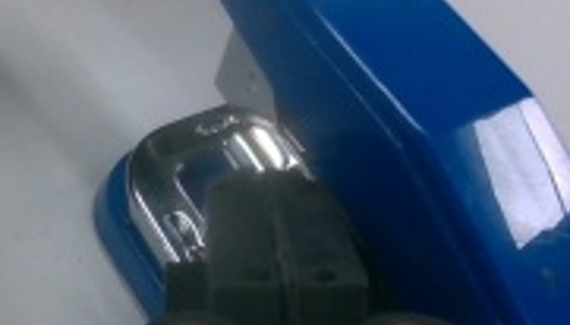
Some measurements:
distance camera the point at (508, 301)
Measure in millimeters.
81 mm.
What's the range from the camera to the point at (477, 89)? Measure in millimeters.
93 mm.
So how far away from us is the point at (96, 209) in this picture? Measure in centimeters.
13.1 cm.
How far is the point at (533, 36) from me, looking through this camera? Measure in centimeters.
21.7 cm.
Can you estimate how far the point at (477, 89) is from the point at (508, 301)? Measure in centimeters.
2.8 cm.
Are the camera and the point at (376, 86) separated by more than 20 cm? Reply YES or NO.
NO.
